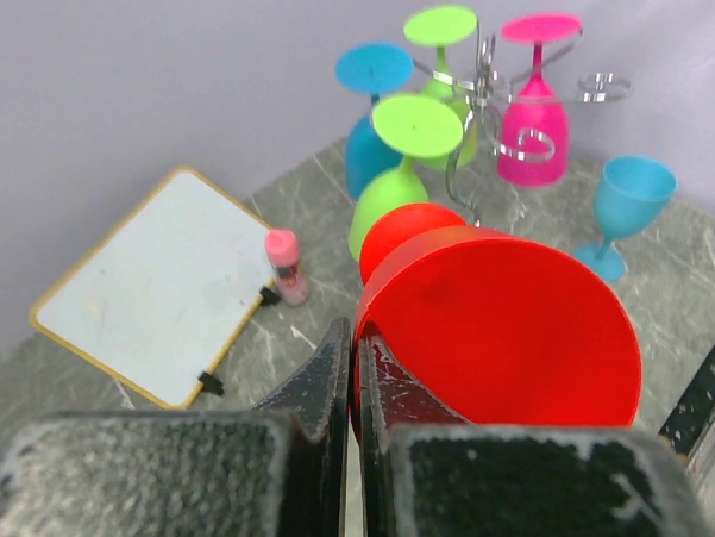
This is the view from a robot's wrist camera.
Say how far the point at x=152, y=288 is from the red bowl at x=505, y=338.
Approx. 54.3 centimeters
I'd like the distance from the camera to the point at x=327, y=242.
Approx. 76.1 centimeters
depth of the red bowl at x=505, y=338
Approx. 16.7 centimeters
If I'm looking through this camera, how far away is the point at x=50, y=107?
Approx. 55.1 centimeters
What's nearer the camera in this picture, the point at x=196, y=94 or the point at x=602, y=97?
The point at x=602, y=97
